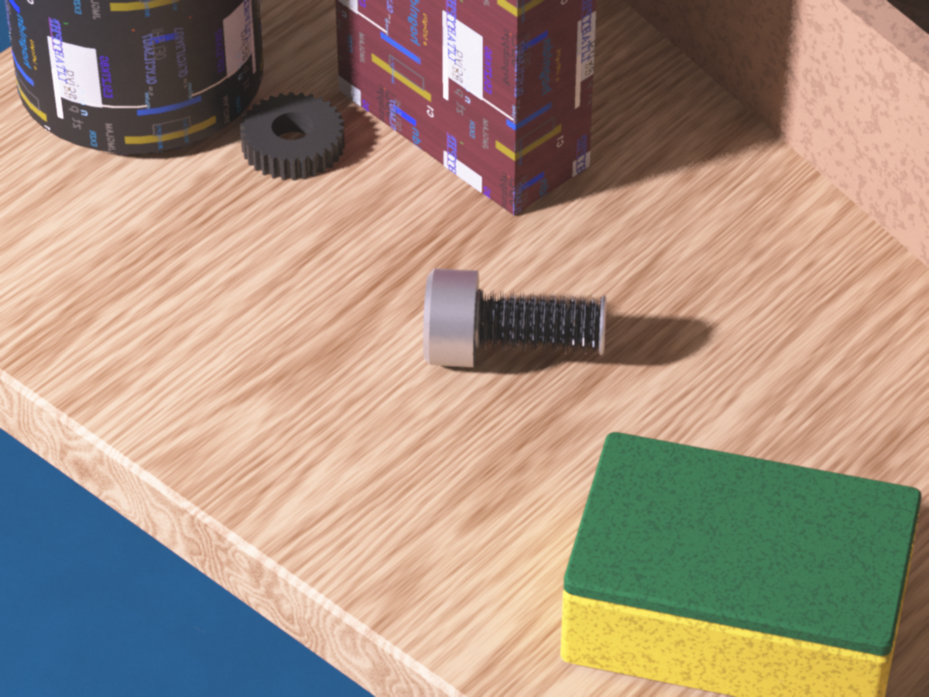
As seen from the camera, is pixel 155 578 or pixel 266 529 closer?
pixel 266 529

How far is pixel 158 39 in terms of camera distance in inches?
38.56

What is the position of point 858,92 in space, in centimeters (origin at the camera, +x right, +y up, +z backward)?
(13.0, 8.4, -97.5)

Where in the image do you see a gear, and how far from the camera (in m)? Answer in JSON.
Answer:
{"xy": [295, 152], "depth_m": 1.009}

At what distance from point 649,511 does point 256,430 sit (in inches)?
5.58

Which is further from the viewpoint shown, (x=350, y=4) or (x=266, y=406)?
(x=350, y=4)

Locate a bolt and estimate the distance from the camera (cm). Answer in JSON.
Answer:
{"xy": [480, 319], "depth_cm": 93.7}

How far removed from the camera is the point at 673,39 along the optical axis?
106.1 cm

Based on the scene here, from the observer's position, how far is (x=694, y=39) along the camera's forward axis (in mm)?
1049

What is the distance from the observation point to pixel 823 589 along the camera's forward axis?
32.97 inches

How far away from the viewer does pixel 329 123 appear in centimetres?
101.9

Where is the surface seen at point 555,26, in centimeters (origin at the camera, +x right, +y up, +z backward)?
(2.9, 10.4, -95.5)

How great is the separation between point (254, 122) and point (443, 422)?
0.485ft

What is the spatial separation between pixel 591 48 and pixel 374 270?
103mm

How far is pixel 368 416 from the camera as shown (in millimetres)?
936

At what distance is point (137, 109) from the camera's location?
1.00 m

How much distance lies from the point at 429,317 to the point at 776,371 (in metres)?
0.11

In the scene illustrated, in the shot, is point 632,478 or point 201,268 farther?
point 201,268

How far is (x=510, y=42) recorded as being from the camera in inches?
37.30
